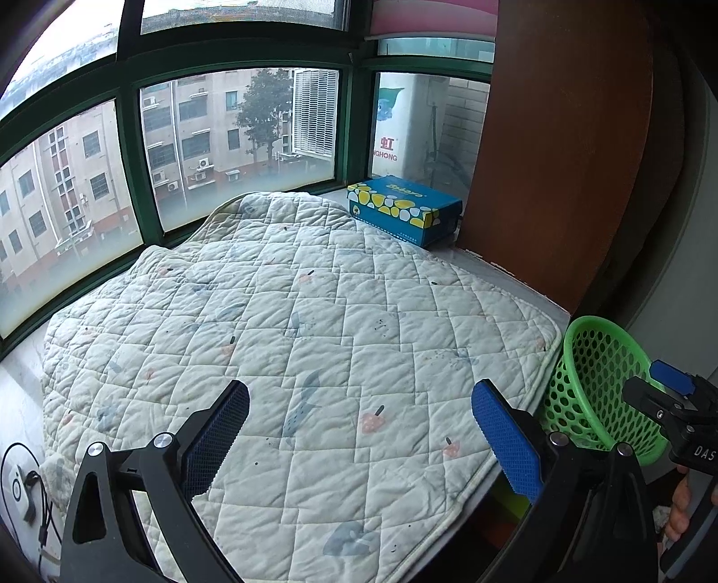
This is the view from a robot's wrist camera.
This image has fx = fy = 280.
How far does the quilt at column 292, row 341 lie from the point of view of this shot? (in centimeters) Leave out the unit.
35.7
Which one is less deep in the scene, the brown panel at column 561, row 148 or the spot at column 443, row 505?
spot at column 443, row 505
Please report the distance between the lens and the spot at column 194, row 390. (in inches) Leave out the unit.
11.2
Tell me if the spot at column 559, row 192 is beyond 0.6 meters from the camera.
no
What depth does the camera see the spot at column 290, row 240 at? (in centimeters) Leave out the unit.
55.5
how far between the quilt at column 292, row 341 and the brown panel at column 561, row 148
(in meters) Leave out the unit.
0.528
